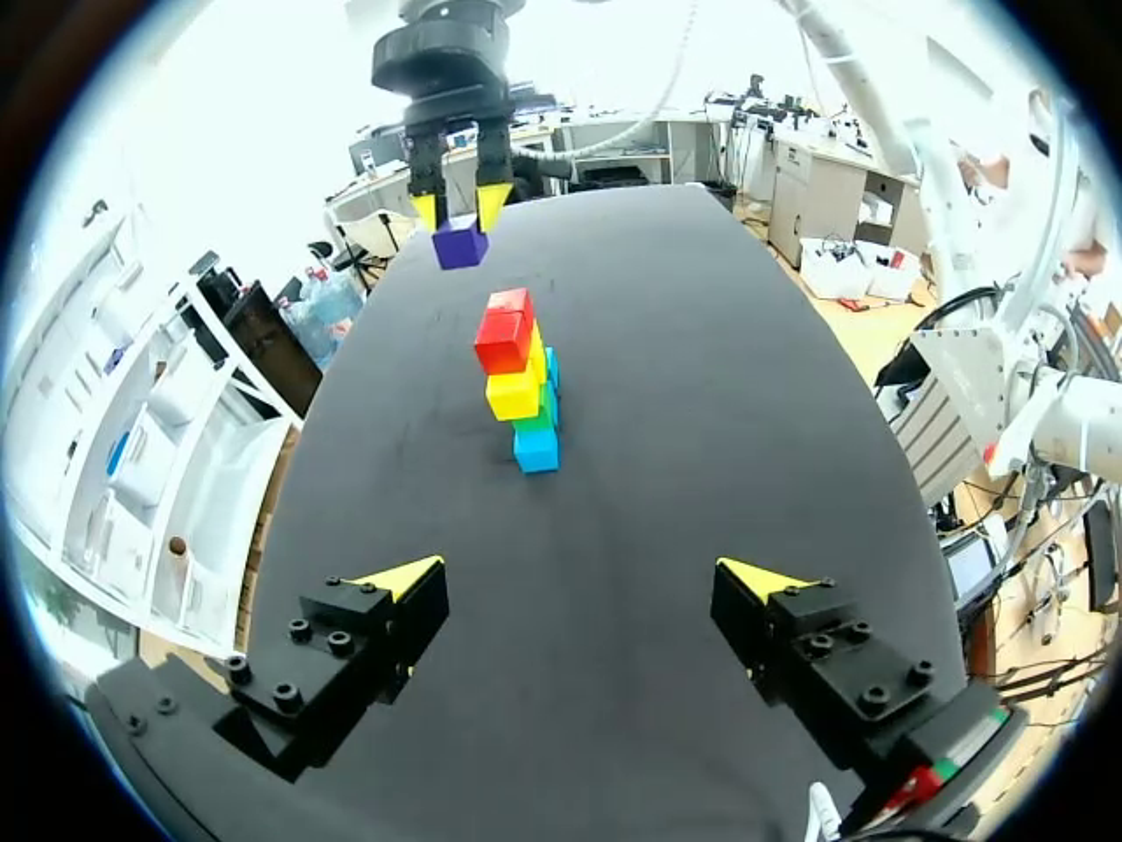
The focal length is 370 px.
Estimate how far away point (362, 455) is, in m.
0.350
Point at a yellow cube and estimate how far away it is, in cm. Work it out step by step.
Location: (512, 393)
Endpoints: (489, 402), (538, 387)
Size in pixels = sqrt((538 - 489)**2 + (402 - 387)**2) = 51 px
Real size ~ 3.6 cm
Depth = focal length * real size / size in pixels = 370 * 3.6 / 51 = 26.1 cm
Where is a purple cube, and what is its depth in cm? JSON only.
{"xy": [461, 244], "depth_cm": 22.5}
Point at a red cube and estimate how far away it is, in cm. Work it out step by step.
Location: (504, 334)
Endpoints: (475, 340), (527, 346)
Size in pixels = sqrt((527 - 475)**2 + (346 - 340)**2) = 52 px
Real size ~ 3.6 cm
Depth = focal length * real size / size in pixels = 370 * 3.6 / 52 = 25.6 cm
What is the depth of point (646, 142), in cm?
218.1
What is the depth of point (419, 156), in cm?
19.4
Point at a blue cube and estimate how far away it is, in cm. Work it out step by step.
Location: (535, 448)
Endpoints: (514, 451), (558, 451)
Size in pixels = 558 - 514 = 44 px
Real size ~ 3.4 cm
Depth = focal length * real size / size in pixels = 370 * 3.4 / 44 = 28.6 cm
